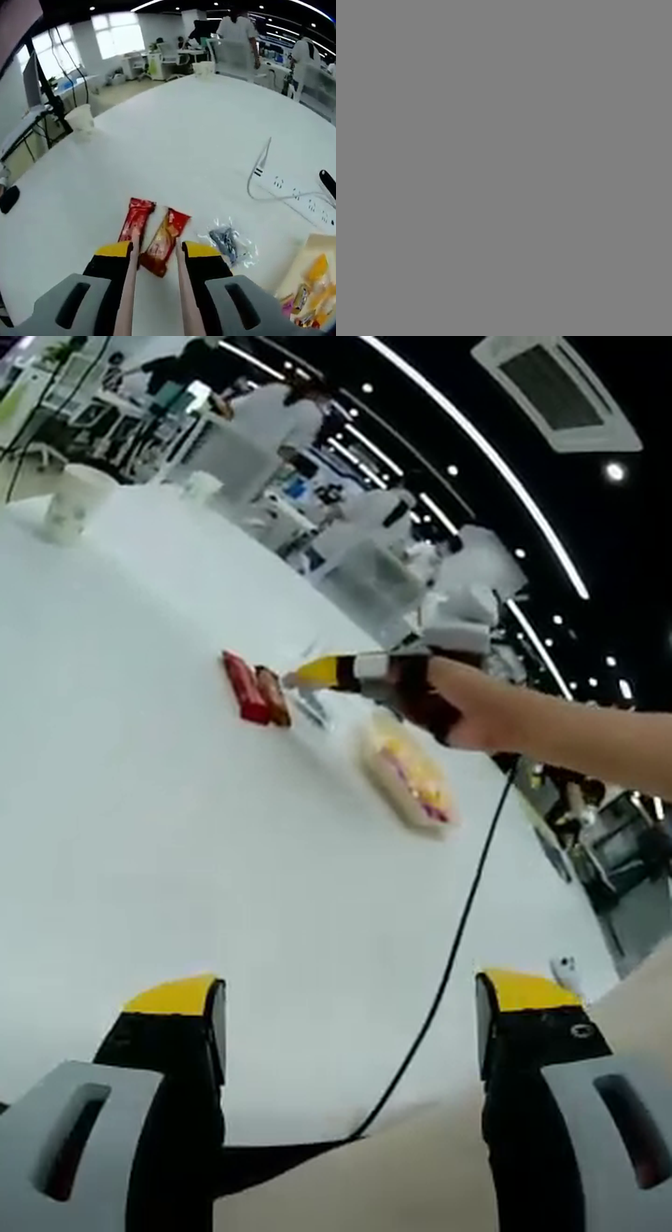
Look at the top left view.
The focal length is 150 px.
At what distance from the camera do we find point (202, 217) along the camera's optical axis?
0.606 ft

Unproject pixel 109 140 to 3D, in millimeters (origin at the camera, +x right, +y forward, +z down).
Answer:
(-140, 332, -66)

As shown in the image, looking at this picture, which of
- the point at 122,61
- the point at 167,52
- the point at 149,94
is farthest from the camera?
the point at 122,61

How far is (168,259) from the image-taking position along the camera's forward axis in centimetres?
14.9

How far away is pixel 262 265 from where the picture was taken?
12.6cm

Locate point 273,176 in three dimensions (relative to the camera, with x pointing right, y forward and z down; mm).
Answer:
(184, 211, 13)

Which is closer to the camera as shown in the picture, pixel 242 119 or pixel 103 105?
pixel 242 119

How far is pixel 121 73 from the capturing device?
3.74m

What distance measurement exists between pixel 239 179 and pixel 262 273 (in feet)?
0.48

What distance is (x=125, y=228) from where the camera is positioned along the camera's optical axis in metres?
0.17

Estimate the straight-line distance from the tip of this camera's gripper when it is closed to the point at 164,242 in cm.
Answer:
3.9

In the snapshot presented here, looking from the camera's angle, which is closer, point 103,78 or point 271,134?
point 271,134

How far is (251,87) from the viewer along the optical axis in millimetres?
518

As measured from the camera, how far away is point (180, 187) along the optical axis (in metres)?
0.22

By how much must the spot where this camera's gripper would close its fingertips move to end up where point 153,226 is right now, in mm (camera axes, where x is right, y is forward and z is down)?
(-21, 58, 17)

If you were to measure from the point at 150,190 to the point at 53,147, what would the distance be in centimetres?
37.9

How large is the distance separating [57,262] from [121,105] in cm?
50.0

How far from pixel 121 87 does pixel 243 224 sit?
4.24m

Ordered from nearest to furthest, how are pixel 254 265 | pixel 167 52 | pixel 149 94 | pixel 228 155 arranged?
pixel 254 265 → pixel 228 155 → pixel 149 94 → pixel 167 52

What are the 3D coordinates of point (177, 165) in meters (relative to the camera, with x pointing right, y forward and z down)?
(0.017, 0.252, -0.004)

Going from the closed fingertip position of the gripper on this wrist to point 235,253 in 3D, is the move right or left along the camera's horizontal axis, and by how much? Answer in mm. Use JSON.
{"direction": "right", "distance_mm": 78}

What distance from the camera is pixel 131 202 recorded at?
199mm

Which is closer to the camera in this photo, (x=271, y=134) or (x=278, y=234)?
(x=278, y=234)

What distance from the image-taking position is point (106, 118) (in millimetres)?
425

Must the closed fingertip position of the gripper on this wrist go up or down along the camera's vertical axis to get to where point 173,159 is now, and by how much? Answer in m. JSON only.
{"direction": "up", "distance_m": 0.075}

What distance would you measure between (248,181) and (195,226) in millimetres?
114

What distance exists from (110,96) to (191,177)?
356.0 centimetres
